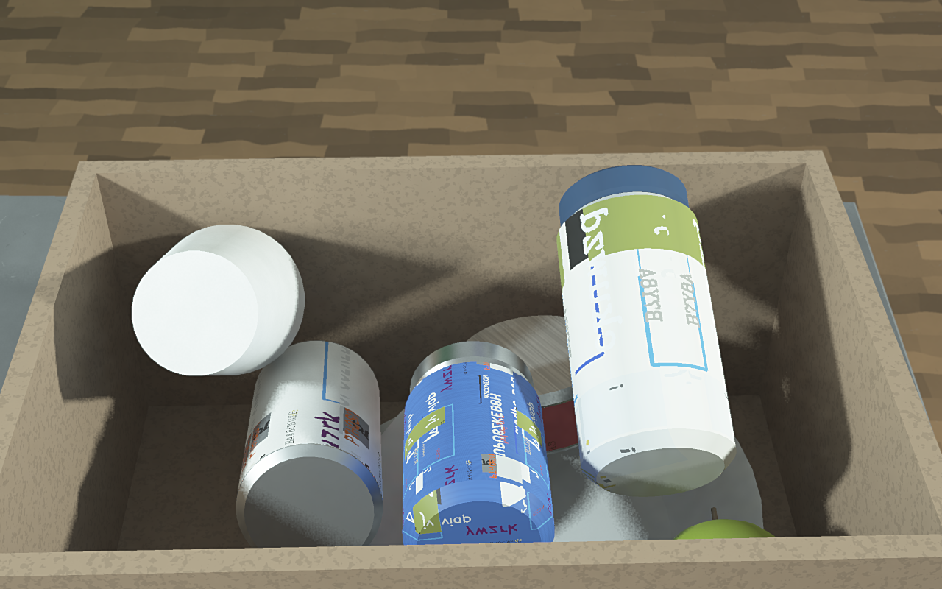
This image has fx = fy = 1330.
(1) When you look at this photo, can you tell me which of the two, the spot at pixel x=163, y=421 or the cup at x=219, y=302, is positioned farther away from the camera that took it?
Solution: the spot at pixel x=163, y=421
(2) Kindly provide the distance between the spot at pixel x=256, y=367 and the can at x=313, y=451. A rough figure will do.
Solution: about 9 centimeters
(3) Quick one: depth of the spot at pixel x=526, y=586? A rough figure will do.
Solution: about 49 centimeters
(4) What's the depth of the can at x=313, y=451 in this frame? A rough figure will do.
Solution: about 59 centimeters
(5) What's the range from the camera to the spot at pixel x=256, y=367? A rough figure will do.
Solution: about 67 centimeters
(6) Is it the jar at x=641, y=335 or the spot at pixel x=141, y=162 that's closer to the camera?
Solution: the jar at x=641, y=335
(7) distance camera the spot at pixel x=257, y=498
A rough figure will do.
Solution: about 59 centimeters
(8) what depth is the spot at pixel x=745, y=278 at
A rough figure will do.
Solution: about 73 centimeters
